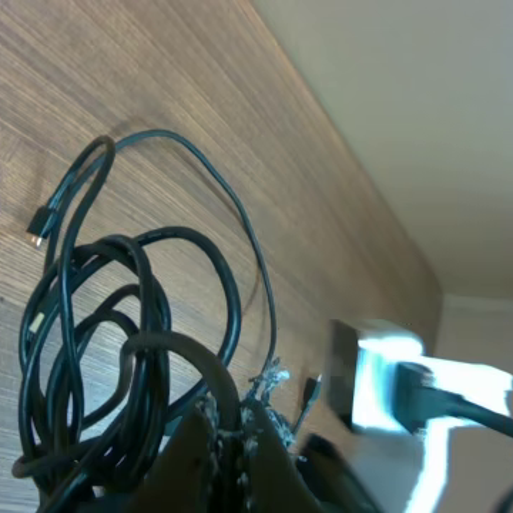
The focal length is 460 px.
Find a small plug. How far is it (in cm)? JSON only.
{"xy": [40, 225], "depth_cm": 32.6}
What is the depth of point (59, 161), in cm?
33.6
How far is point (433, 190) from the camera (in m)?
0.701
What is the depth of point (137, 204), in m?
0.390
